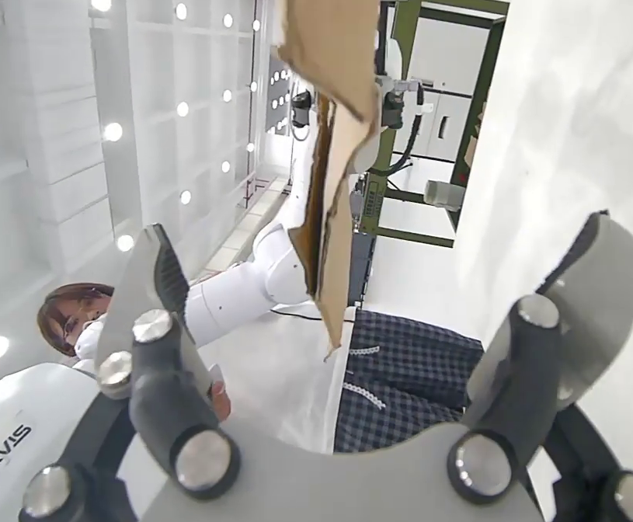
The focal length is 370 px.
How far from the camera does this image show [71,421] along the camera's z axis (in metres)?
0.411

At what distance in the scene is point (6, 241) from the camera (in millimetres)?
3912

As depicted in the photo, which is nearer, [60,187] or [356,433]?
[356,433]

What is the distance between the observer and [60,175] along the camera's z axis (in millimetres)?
3973

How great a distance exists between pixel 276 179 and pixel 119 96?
124.72 inches

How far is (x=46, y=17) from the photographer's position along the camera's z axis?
3328 millimetres

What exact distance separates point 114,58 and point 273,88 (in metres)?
2.856

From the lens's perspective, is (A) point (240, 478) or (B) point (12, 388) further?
(B) point (12, 388)

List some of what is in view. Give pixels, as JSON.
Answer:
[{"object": "carton", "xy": [331, 6]}]

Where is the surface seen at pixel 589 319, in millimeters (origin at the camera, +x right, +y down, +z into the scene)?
(57, 13, 73)

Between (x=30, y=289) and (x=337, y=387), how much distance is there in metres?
4.567

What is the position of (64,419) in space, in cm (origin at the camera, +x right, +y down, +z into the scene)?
(-25.0, 15.6, 40.8)

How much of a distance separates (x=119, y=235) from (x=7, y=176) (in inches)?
53.68

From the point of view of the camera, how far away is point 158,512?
0.059 metres

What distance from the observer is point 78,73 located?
3.796 metres

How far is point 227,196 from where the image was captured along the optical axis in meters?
6.669

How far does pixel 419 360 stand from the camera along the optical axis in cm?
83.7

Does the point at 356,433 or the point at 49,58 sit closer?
the point at 356,433
